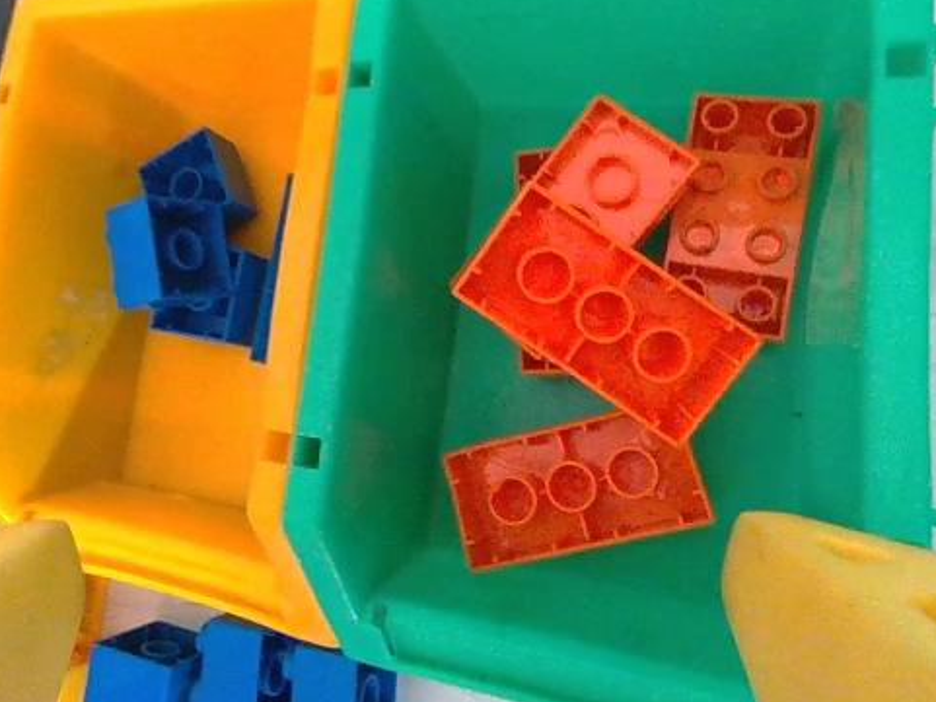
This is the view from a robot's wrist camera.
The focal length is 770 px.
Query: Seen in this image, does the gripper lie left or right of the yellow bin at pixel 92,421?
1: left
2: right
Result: 2
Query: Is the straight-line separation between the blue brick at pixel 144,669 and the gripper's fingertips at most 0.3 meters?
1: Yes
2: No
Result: 1
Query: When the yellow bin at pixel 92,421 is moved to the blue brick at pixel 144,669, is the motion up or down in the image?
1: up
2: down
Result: 2
